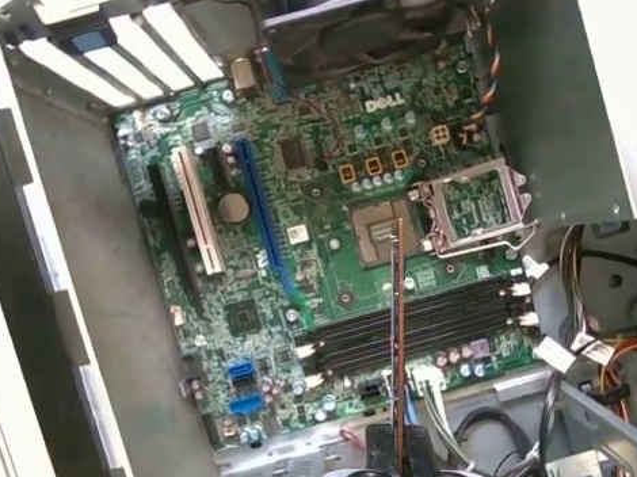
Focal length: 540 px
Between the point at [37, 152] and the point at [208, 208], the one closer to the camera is the point at [37, 152].
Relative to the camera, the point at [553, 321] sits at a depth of 0.37 metres.
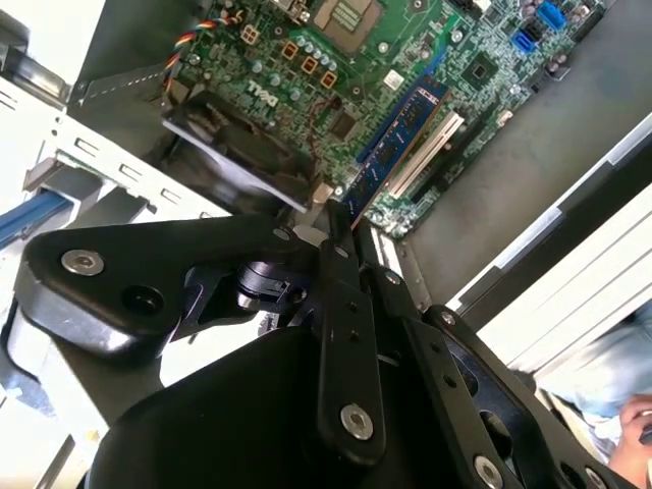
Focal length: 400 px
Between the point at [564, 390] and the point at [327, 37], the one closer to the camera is the point at [327, 37].
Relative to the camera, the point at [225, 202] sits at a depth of 0.22 metres.
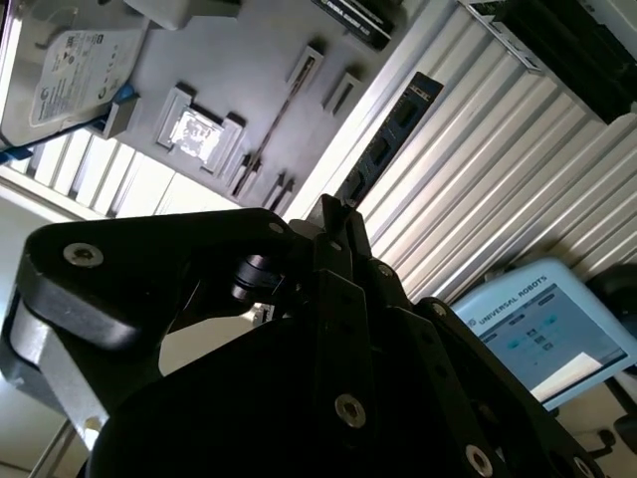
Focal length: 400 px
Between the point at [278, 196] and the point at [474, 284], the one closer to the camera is the point at [278, 196].
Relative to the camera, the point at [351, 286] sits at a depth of 0.10 metres.
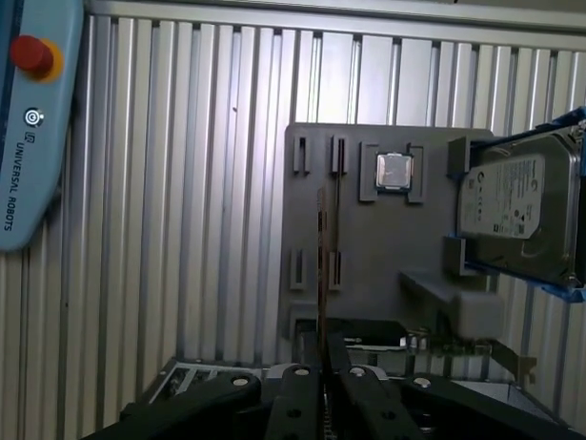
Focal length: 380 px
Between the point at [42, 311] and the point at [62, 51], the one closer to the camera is the point at [62, 51].
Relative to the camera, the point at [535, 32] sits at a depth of 0.37 metres.
